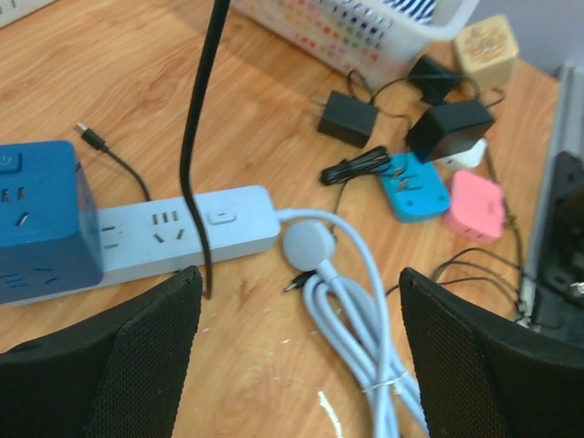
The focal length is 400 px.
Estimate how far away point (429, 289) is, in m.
0.115
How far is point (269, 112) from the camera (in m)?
0.371
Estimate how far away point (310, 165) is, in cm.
35.4
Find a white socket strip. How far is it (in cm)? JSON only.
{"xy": [149, 237], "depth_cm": 25.0}
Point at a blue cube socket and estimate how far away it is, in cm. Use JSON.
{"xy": [9, 232], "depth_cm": 17.3}
